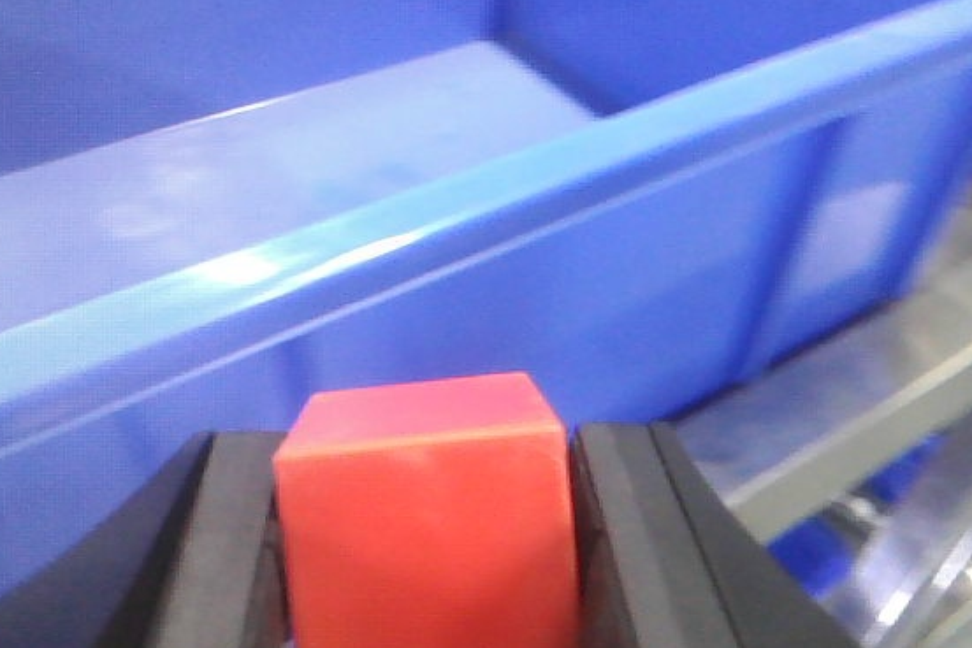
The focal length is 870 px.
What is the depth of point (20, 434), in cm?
16.2
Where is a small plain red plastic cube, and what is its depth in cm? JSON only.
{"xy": [426, 506], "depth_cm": 10.0}
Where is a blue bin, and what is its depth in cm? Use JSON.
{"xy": [605, 139], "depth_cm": 21.8}
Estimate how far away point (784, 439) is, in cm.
34.1
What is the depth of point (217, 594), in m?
0.085
